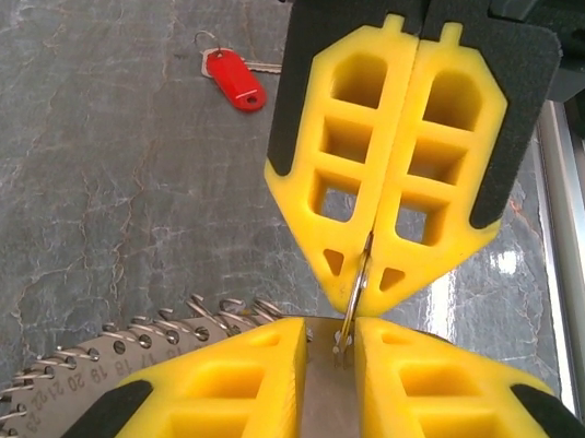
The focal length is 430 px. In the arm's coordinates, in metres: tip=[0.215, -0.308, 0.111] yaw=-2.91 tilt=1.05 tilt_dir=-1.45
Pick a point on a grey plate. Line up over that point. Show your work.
Grey plate: pixel (90, 374)
Going straight down, the gripper lands at: (326, 342)
Error right in the image ≈ -0.061 m
Error up in the image ≈ -0.002 m
Image right, in the arm's axes = (cos(yaw), sin(yaw)) = (cos(-2.91), sin(-2.91)) = (-0.973, -0.230)
Image up, in the arm's axes = (-sin(yaw), cos(yaw)) = (0.230, -0.973)
Move = error right × image right + error up × image up = -0.061 × (-0.973, -0.230) + (-0.002) × (0.230, -0.973) = (0.059, 0.016) m
New position = tip + move = (0.215, -0.308) + (0.059, 0.016) = (0.274, -0.292) m
Distance to move = √(0.059² + 0.016²) = 0.061 m
Lined up already (within 0.02 m)? 0.061 ≥ 0.02, so no
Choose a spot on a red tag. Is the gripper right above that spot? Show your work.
Red tag: pixel (234, 79)
Going straight down, the gripper lands at: (326, 342)
Error right in the image ≈ -0.042 m
Error up in the image ≈ 0.168 m
Image right, in the arm's axes = (cos(yaw), sin(yaw)) = (cos(-2.91), sin(-2.91)) = (-0.973, -0.230)
Image up, in the arm's axes = (-sin(yaw), cos(yaw)) = (0.230, -0.973)
Move = error right × image right + error up × image up = -0.042 × (-0.973, -0.230) + 0.168 × (0.230, -0.973) = (0.080, -0.154) m
New position = tip + move = (0.215, -0.308) + (0.080, -0.154) = (0.295, -0.462) m
Distance to move = √(0.080² + (-0.154)²) = 0.174 m
Lined up (within 0.02 m)? 0.174 ≥ 0.02, so no
